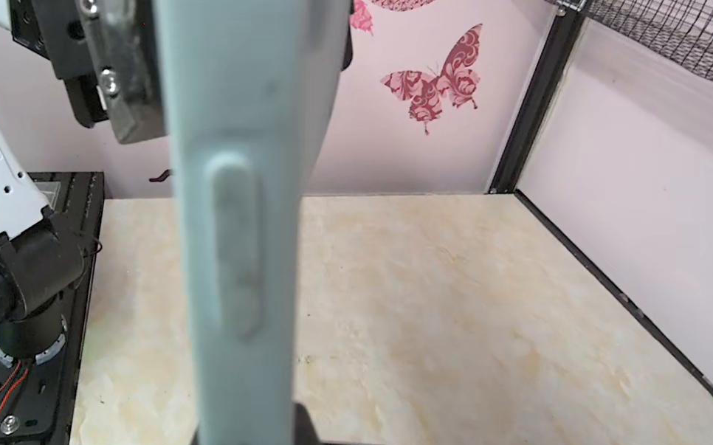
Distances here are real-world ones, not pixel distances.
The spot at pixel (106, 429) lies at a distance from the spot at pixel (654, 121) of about 77.6cm.
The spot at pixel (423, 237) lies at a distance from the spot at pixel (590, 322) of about 22.8cm.
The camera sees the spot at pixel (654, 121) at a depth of 77.1cm.
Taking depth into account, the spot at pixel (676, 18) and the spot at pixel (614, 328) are 38.4cm apart.
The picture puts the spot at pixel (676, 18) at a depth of 71.2cm.
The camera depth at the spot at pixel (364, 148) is 88.3cm.
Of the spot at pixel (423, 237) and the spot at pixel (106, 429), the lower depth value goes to the spot at pixel (106, 429).
